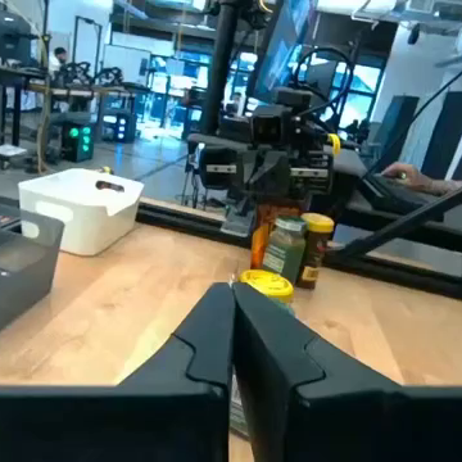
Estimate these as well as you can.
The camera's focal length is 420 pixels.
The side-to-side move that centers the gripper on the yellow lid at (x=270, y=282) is 5.7 centimetres right.
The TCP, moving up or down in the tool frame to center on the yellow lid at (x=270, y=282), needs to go 10.3 centimetres down.
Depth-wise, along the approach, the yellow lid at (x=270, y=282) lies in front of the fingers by 22.1 centimetres.
